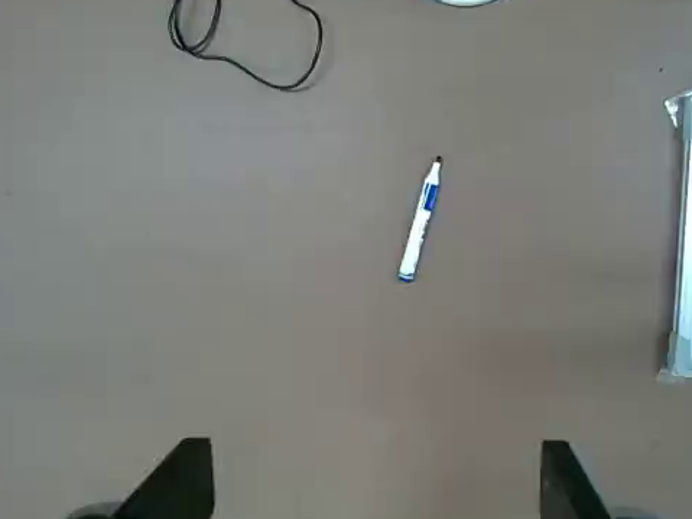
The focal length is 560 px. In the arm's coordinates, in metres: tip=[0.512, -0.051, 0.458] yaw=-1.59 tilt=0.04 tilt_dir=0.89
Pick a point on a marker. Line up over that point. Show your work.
Marker: pixel (419, 221)
Going straight down, the gripper lands at: (422, 270)
Offset right in the picture ≈ -0.002 m
Offset up in the picture ≈ 0.053 m
Picture right, in the arm's axes = (cos(yaw), sin(yaw)) = (cos(-1.59), sin(-1.59)) = (-0.019, -1.000)
Picture up, in the arm's axes = (-sin(yaw), cos(yaw)) = (1.000, -0.019)
Move = offset right × picture right + offset up × picture up = -0.002 × (-0.019, -1.000) + 0.053 × (1.000, -0.019) = (0.053, 0.001) m
Target = tip + move = (0.512, -0.051) + (0.053, 0.001) = (0.565, -0.050) m
Length of the move = √(0.053² + 0.001²) = 0.053 m
Lined up before the move (within 0.02 m)? 0.053 ≥ 0.02, so no
